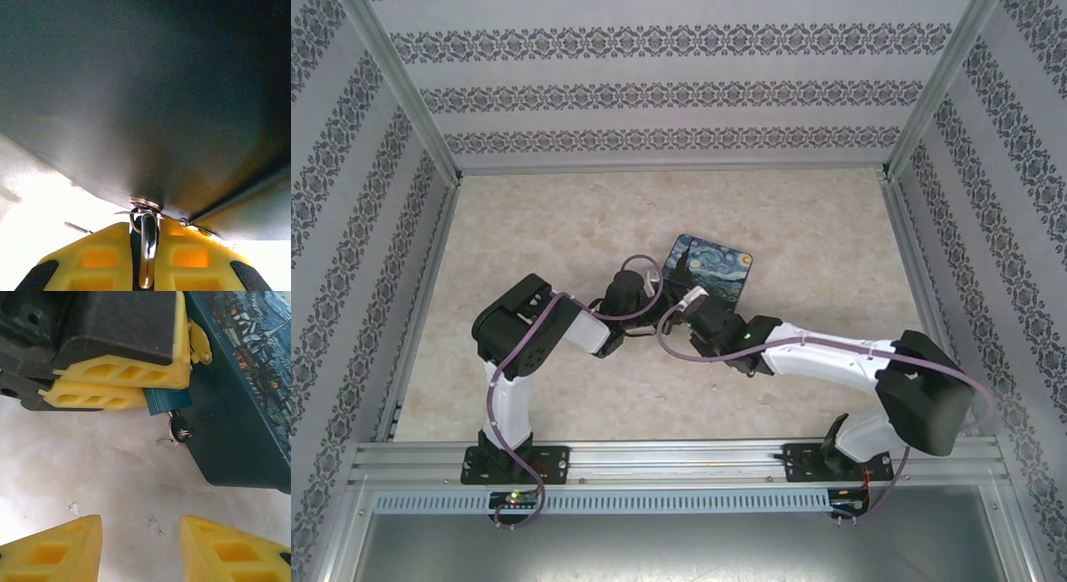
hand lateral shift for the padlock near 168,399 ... 13 mm to the right
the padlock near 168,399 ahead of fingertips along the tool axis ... 43 mm
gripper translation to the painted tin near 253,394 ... 48 mm to the right, then 42 mm up, then 34 mm forward
